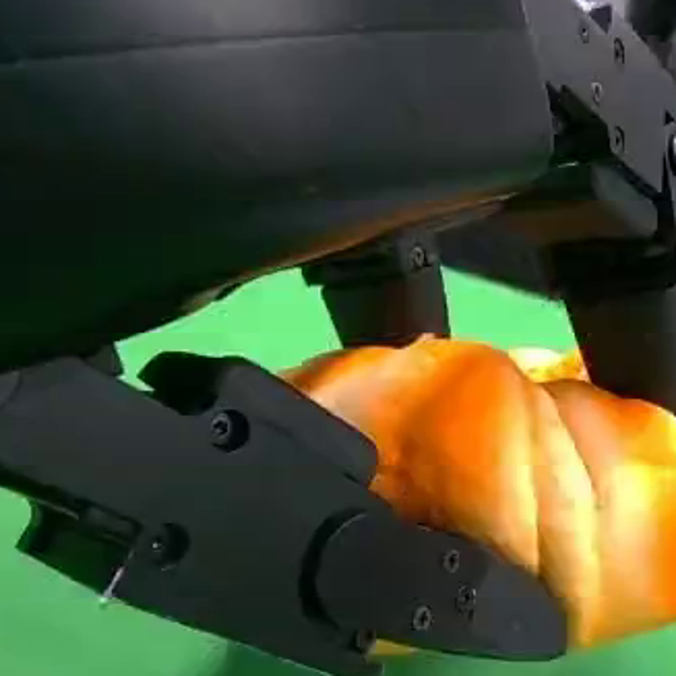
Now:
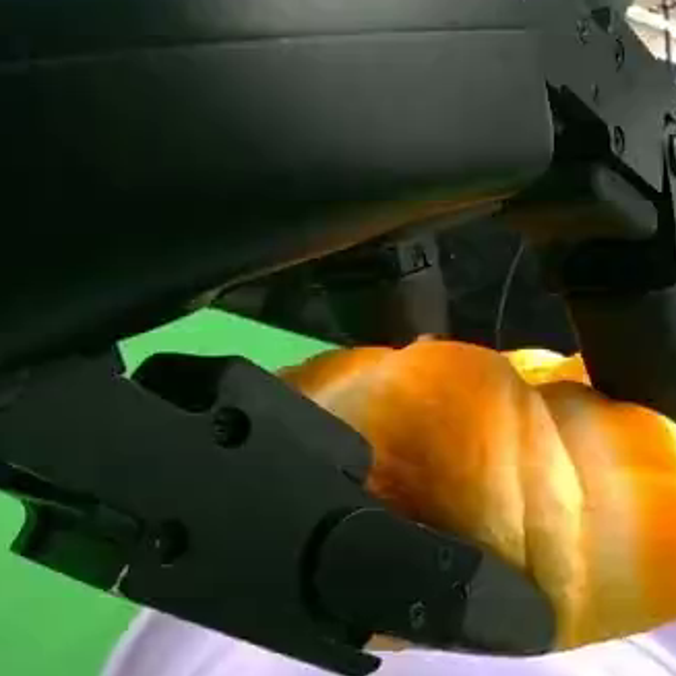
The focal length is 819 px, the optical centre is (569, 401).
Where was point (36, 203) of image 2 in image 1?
on the gripper
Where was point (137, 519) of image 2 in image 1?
on the gripper
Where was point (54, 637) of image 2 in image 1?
out of view
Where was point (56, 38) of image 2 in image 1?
on the gripper
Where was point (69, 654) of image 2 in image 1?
out of view
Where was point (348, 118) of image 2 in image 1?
on the gripper
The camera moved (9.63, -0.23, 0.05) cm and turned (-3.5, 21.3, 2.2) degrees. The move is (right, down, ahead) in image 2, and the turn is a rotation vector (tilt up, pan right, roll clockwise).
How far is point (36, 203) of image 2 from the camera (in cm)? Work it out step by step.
Match in image 1: it moves with the camera, so can't triangulate
Estimated depth ≈ 5.4 cm
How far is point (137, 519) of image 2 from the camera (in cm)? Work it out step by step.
Match in image 1: it moves with the camera, so can't triangulate
Estimated depth ≈ 7.8 cm
